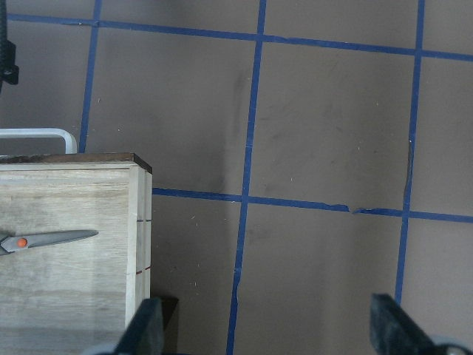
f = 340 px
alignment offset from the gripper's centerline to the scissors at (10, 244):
26.8cm to the left, 3.9cm down
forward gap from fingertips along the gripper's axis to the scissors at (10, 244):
21.6cm
